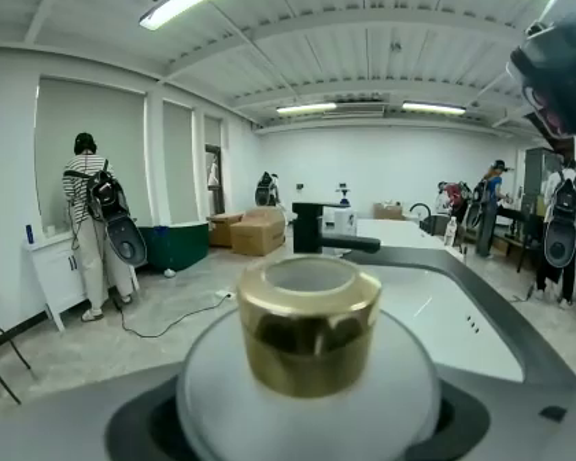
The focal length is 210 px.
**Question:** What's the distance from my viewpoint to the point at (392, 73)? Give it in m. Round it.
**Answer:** 2.66 m

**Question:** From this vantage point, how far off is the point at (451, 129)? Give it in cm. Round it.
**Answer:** 371 cm

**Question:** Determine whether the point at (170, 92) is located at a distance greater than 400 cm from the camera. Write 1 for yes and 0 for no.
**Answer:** 0

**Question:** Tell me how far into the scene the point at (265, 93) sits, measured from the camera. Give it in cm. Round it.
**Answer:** 357 cm

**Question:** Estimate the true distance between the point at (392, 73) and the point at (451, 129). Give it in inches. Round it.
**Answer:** 90 in

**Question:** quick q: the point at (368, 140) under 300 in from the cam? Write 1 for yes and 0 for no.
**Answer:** 1

